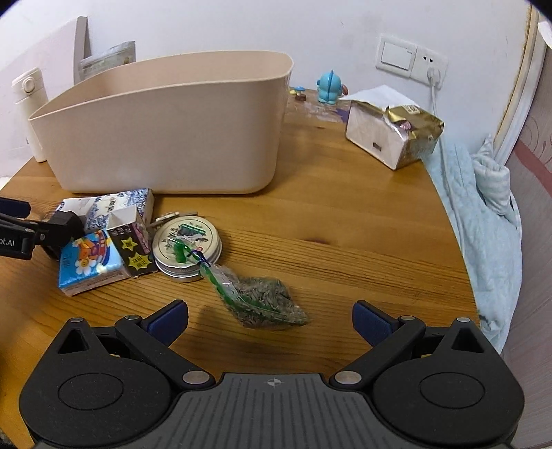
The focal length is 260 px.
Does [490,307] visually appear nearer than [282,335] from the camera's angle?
No

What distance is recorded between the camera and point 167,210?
0.775 ft

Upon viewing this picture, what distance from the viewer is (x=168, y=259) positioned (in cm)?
17.3

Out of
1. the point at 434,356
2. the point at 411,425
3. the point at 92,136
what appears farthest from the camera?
the point at 92,136

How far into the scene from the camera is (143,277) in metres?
0.186

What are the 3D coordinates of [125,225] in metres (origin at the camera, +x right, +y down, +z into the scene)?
(-0.100, -0.012, 0.152)

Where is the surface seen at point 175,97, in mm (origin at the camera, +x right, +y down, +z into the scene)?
(-73, -107, 157)

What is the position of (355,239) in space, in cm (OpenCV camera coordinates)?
(7.3, -0.4, 22.4)

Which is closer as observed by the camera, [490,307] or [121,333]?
[121,333]

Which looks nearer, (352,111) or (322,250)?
(322,250)

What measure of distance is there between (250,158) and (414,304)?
0.183 meters

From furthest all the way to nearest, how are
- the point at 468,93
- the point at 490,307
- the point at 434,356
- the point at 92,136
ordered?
the point at 468,93, the point at 490,307, the point at 92,136, the point at 434,356

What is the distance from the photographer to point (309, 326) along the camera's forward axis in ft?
0.554

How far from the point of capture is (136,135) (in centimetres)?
18.1

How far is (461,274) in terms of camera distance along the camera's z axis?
202 millimetres

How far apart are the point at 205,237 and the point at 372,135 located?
0.263 meters

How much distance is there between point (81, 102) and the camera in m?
0.250

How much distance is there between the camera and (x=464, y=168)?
1.198 feet

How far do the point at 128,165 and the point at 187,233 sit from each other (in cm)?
10.0

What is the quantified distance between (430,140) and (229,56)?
308 mm

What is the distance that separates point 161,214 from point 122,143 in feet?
0.260

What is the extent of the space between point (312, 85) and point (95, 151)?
19.79 inches

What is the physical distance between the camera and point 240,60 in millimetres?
291
